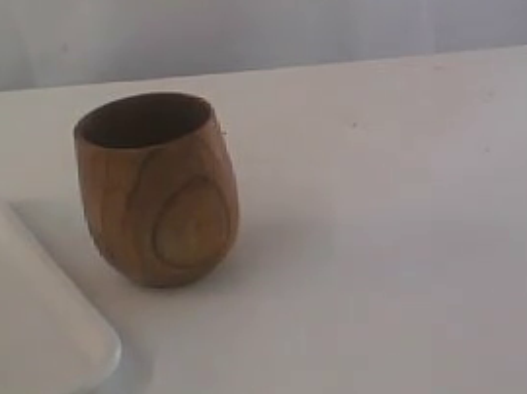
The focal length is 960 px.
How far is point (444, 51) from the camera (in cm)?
81.6
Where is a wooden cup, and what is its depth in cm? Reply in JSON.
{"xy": [153, 157], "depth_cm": 46.1}
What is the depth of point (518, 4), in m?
0.800
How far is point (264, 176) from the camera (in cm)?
59.7
